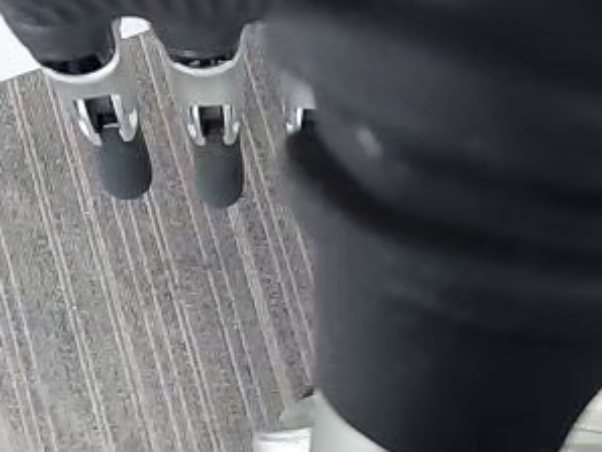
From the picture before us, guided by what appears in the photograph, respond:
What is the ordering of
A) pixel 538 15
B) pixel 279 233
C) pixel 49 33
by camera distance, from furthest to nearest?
pixel 279 233
pixel 49 33
pixel 538 15

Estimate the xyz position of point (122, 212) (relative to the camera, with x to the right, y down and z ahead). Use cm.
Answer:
(-18.3, -1.3, 63.5)

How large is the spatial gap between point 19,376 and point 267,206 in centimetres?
30.8

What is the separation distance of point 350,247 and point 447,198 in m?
0.012

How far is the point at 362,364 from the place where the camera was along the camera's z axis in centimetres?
7.3

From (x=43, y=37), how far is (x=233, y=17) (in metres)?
0.035

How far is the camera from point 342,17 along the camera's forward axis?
0.207 feet

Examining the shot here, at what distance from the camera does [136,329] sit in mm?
629

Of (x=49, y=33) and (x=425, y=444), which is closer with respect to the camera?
(x=425, y=444)

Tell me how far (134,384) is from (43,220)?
0.639 feet

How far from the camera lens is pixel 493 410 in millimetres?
70

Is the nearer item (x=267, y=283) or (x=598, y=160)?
(x=598, y=160)

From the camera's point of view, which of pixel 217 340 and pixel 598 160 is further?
pixel 217 340

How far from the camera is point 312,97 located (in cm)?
7.0

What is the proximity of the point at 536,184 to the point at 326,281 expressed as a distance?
1.05 inches

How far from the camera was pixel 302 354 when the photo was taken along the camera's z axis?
60.8 centimetres

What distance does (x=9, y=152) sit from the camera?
0.660m

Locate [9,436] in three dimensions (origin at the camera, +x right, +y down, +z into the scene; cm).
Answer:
(-29.6, 21.5, 61.9)

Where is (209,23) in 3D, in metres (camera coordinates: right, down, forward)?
(-0.014, -0.031, 0.097)

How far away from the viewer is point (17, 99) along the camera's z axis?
0.665m

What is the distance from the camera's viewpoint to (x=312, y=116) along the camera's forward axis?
0.075 meters

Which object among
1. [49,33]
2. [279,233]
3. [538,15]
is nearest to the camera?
[538,15]
